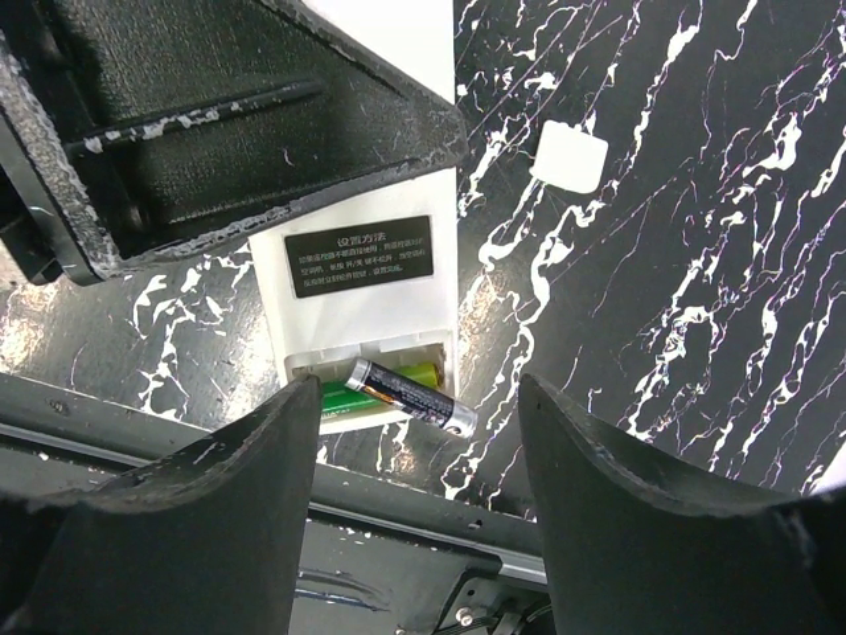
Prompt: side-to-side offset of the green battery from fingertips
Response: left by 2.4 cm

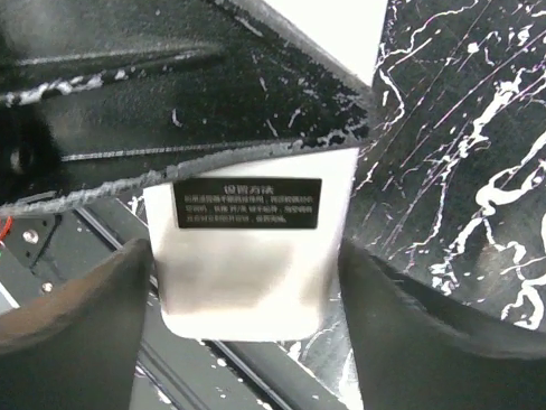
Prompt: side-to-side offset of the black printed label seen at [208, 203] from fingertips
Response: left by 0.9 cm

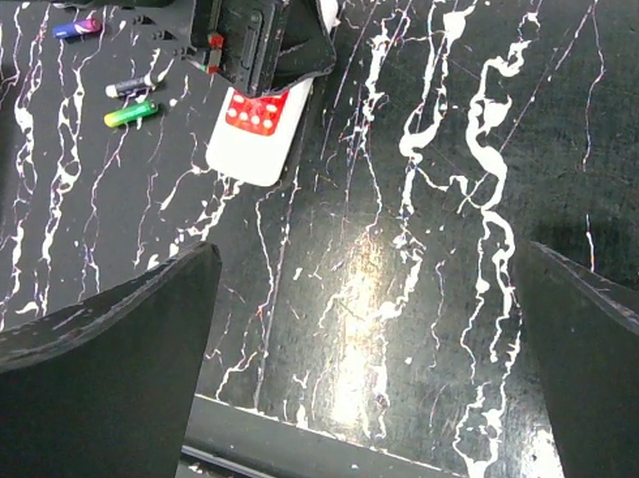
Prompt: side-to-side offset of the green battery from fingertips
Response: left by 16.6 cm

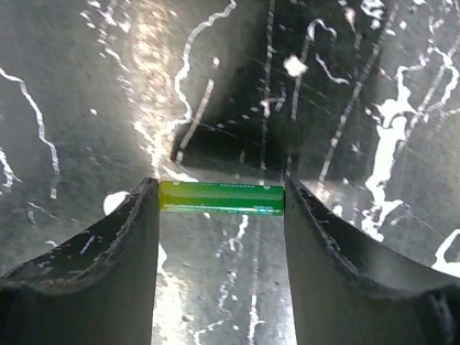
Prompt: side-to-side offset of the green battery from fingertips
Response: left by 0.8 cm

